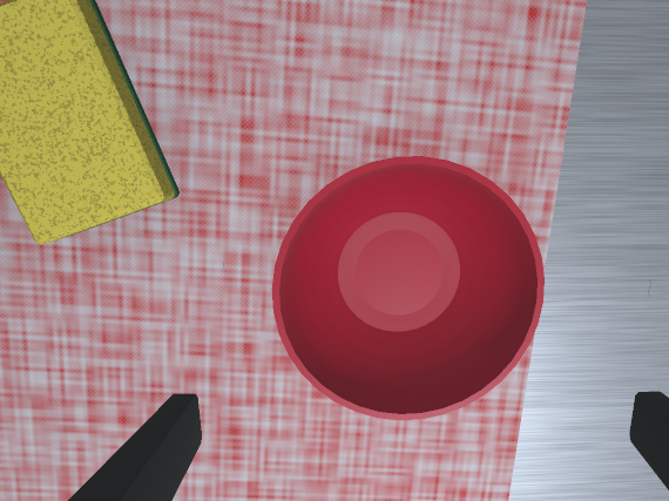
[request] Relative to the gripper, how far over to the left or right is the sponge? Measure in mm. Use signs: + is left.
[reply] 133
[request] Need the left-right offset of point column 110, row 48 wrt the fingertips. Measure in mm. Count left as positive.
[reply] 122
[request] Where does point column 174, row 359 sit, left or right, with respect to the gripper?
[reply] left
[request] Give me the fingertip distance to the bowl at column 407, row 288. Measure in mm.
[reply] 135
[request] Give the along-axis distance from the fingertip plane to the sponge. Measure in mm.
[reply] 109
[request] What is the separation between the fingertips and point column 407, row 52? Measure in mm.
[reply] 174
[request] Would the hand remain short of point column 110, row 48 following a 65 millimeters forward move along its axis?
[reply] Yep.
